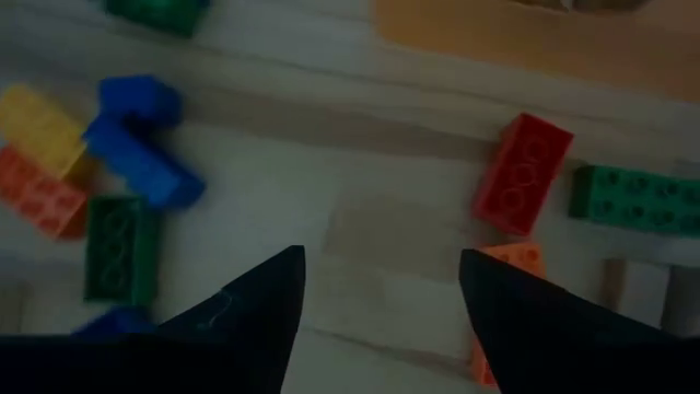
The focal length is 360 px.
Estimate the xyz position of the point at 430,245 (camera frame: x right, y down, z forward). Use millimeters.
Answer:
(48, 29, 220)

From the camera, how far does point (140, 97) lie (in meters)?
0.202

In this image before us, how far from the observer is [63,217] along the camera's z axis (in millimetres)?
213

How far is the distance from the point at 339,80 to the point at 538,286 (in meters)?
0.186

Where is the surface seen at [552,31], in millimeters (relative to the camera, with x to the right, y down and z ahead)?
(126, -106, 222)

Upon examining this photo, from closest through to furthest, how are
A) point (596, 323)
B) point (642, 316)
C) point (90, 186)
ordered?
point (596, 323)
point (642, 316)
point (90, 186)

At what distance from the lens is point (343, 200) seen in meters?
0.225

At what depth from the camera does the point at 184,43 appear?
23.6 centimetres

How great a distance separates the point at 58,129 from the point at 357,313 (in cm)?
21.6

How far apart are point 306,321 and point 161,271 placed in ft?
0.327

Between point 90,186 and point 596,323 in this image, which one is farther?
point 90,186

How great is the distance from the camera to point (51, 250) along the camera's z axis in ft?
0.764

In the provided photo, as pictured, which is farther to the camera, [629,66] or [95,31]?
[95,31]

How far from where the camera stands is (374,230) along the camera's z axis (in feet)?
0.730

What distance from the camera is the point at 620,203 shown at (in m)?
0.197

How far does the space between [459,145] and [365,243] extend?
0.280ft

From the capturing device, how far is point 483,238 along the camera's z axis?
21.9cm
